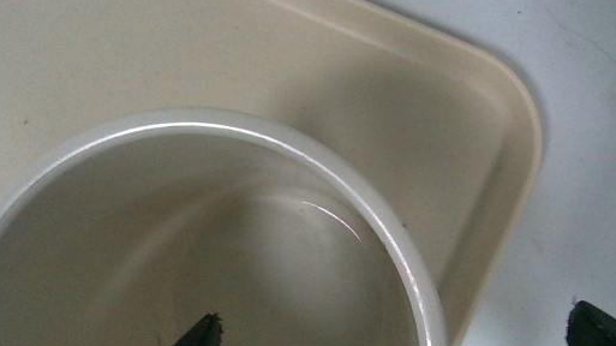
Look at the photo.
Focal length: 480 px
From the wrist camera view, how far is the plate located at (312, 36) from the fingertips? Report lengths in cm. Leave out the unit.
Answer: 12.0
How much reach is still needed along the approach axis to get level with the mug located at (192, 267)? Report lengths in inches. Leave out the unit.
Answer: 2.4
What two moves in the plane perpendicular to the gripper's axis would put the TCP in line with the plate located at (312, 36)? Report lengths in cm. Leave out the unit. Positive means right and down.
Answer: -1.7, -3.7
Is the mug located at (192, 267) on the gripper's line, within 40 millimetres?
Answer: No.
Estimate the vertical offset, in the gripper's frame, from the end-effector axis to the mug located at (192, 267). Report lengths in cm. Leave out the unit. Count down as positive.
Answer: 3.2
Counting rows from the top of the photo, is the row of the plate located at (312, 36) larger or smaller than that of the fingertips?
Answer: Smaller.
